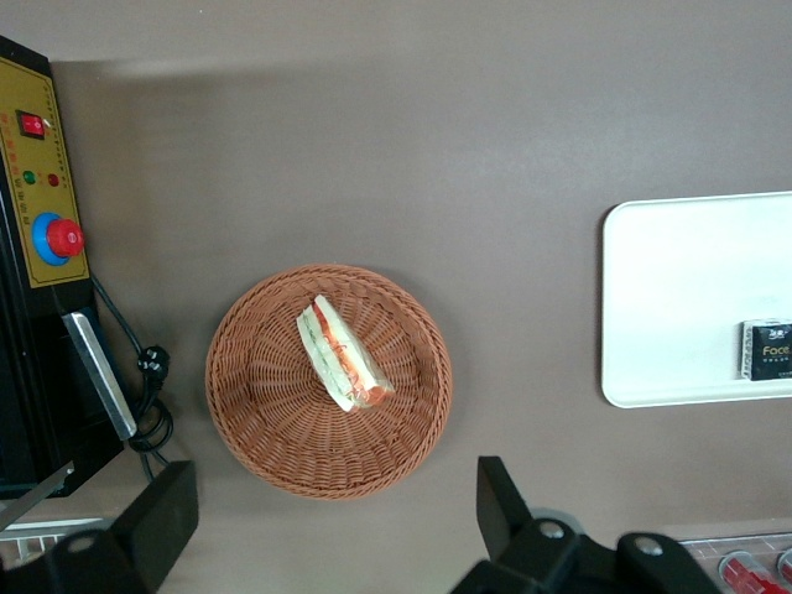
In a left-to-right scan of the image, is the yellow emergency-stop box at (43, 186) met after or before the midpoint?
before
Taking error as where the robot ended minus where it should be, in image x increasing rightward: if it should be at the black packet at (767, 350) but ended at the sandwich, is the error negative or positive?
negative
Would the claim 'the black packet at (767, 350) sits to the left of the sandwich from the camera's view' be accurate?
no
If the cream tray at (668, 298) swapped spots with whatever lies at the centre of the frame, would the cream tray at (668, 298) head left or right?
left
